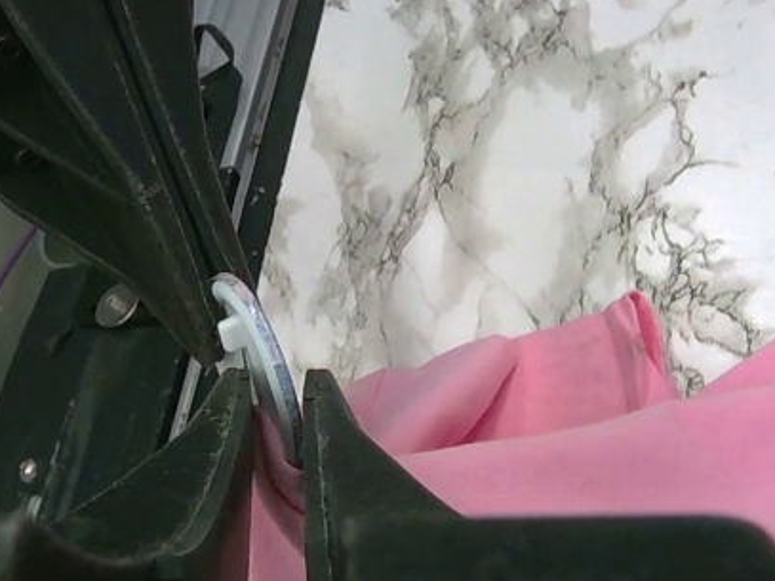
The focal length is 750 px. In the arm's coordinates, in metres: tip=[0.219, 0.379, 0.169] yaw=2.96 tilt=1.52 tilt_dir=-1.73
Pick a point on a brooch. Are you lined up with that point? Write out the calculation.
Brooch: at (252, 326)
Where the gripper would land if lowered straight down: (283, 386)
Offset right in the image ≈ 0.000 m
Offset up in the image ≈ 0.007 m
Image right, in the arm's axes = (cos(yaw), sin(yaw)) = (cos(2.96), sin(2.96)) = (-0.984, 0.181)
Image up, in the arm's axes = (-sin(yaw), cos(yaw)) = (-0.181, -0.984)
Move = offset right × image right + offset up × image up = 0.000 × (-0.984, 0.181) + 0.007 × (-0.181, -0.984) = (-0.001, -0.007) m
Goal = tip + move = (0.219, 0.379) + (-0.001, -0.007) = (0.218, 0.372) m
Length of the move = √((-0.001)² + (-0.007)²) = 0.007 m
Lined up (within 0.02 m)? 0.007 < 0.02, so yes
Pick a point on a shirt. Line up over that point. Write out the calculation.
Shirt: at (518, 471)
Where the gripper would land if lowered straight down: (283, 386)
Offset right in the image ≈ 0.023 m
Offset up in the image ≈ 0.036 m (measured parallel to the ground, though from here the point appears below the landing spot)
Image right, in the arm's axes = (cos(yaw), sin(yaw)) = (cos(2.96), sin(2.96)) = (-0.984, 0.181)
Image up, in the arm's axes = (-sin(yaw), cos(yaw)) = (-0.181, -0.984)
Move = offset right × image right + offset up × image up = 0.023 × (-0.984, 0.181) + 0.036 × (-0.181, -0.984) = (-0.029, -0.031) m
Goal = tip + move = (0.219, 0.379) + (-0.029, -0.031) = (0.190, 0.348) m
Length of the move = √((-0.029)² + (-0.031)²) = 0.042 m
Lined up before the move (within 0.02 m)? 0.042 ≥ 0.02, so no
